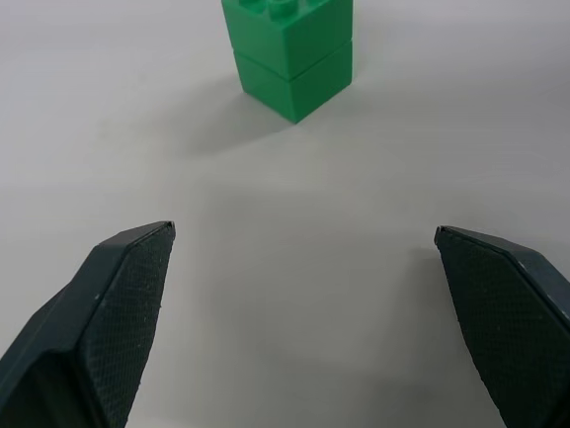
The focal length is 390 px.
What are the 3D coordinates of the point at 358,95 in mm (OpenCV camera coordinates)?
(28, -46, 152)

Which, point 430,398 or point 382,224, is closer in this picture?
point 430,398

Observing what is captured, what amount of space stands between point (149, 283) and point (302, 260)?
4.6 centimetres

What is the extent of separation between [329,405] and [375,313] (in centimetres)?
2.5

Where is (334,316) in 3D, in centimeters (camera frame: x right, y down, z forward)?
(1.3, 2.7, 10.2)

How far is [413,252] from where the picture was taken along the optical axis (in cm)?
10.8

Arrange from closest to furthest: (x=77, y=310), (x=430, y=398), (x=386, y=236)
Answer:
(x=77, y=310)
(x=430, y=398)
(x=386, y=236)

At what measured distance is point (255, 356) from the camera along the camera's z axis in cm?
9.7

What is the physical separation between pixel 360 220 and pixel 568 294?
0.06 metres

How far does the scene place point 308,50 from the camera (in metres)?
0.13

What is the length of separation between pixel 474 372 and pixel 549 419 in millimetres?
19

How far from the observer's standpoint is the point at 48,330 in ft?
0.19

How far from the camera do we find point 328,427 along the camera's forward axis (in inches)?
3.38

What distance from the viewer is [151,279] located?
8.2 centimetres

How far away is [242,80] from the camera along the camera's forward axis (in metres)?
0.16

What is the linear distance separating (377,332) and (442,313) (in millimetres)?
16

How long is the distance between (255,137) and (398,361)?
9.4cm

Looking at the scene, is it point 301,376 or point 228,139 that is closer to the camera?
point 301,376

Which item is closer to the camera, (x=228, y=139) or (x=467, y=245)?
(x=467, y=245)

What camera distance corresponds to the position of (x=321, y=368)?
0.311 feet

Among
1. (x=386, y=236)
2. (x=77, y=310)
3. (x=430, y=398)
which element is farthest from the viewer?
(x=386, y=236)

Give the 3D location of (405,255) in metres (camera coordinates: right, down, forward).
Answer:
(0.033, 0.011, 0.108)

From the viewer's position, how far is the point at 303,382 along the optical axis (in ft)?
0.31
